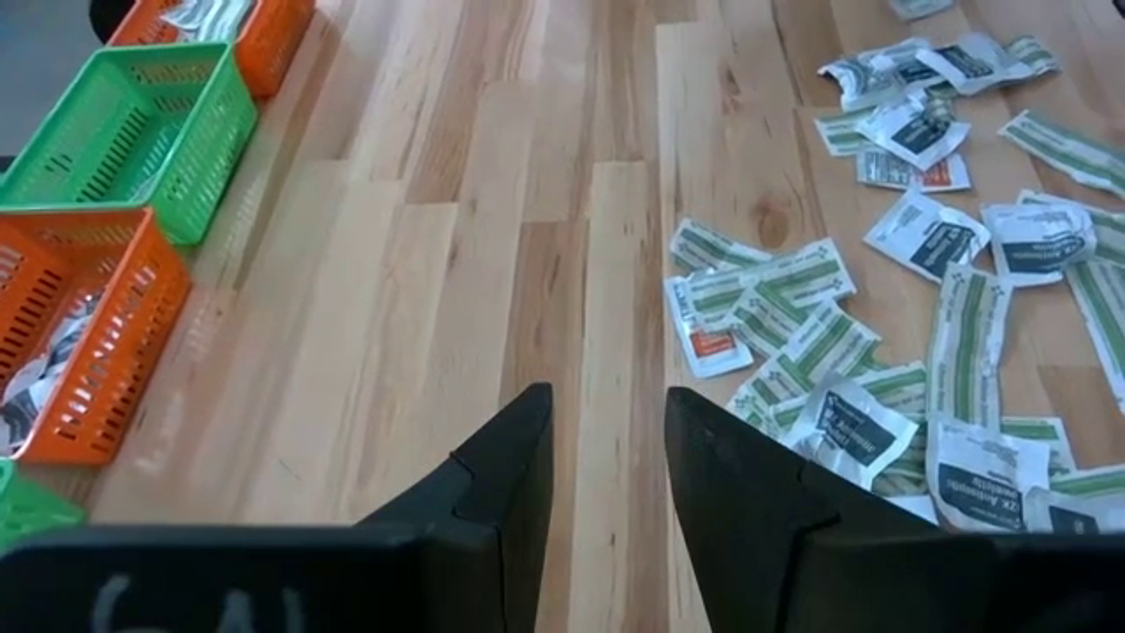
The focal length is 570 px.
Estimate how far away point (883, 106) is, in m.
0.36
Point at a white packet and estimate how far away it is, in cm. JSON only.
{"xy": [927, 236], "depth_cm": 31.6}
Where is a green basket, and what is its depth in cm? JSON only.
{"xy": [137, 141], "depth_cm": 43.3}
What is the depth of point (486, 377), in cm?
31.0
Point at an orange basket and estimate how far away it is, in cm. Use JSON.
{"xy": [92, 252], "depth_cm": 36.1}
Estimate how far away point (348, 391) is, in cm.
31.6
